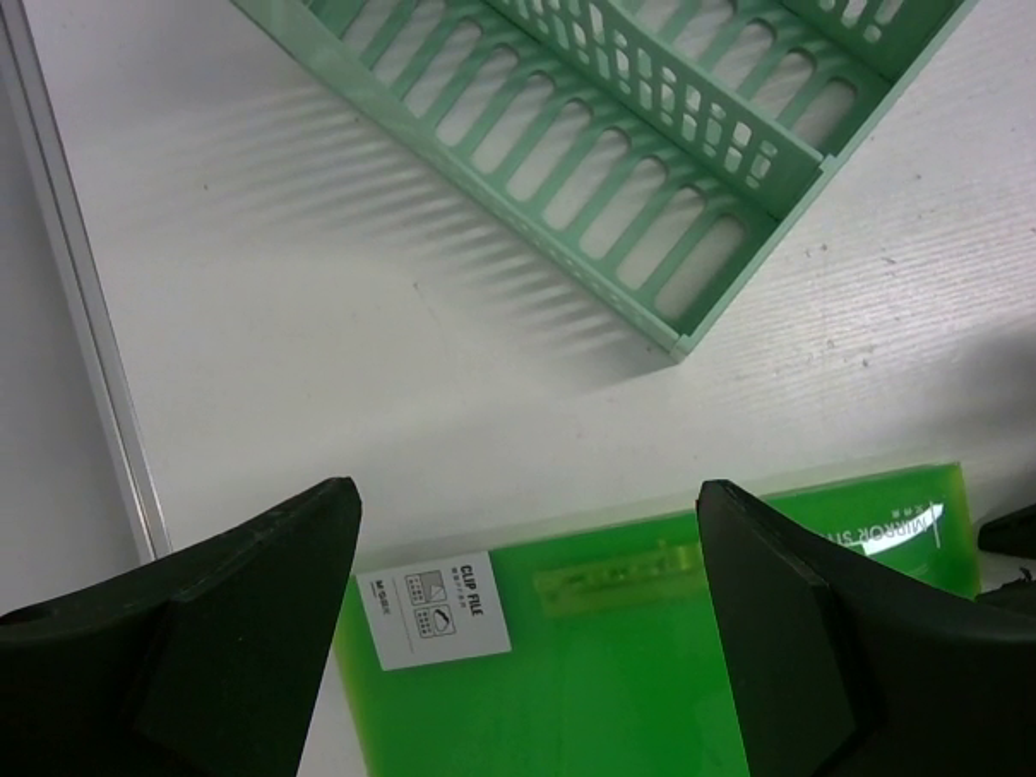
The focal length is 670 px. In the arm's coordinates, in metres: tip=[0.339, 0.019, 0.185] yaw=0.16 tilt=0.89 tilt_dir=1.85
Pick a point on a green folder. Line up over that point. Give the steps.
Green folder: pixel (603, 719)
Where the gripper would land: (596, 453)
Error right in the image ≈ 0.003 m
Error up in the image ≈ -0.131 m
Image right, in the arm's axes = (cos(yaw), sin(yaw)) = (cos(0.16), sin(0.16)) = (0.987, 0.159)
Image up, in the arm's axes = (-sin(yaw), cos(yaw)) = (-0.159, 0.987)
Move = error right · image right + error up · image up = 0.003 · (0.987, 0.159) + (-0.131) · (-0.159, 0.987) = (0.024, -0.129) m
Goal = tip + move = (0.339, 0.019) + (0.024, -0.129) = (0.363, -0.110) m
Distance to move = √(0.024² + (-0.129)²) = 0.131 m
Lined up before the move (within 0.02 m)? 0.131 ≥ 0.02, so no
